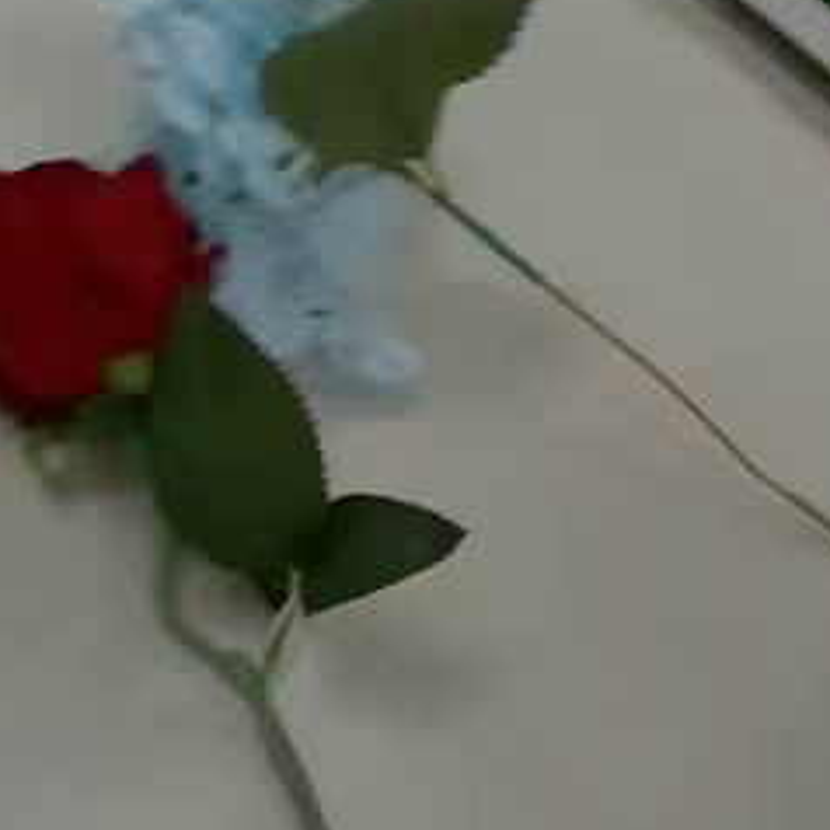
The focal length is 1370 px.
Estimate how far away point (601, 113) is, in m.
0.622
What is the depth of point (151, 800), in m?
0.332
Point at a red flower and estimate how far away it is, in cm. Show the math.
Location: (54, 277)
Edge pixels: (54, 161), (63, 416)
Size in the image = sqrt((63 - 54)^2 + (416 - 161)^2) = 255 px
Physical size: about 6.5 cm
Distance = focal length * physical size / size in the image = 1370 * 6.5 / 255 = 34.9 cm
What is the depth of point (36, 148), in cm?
44.9
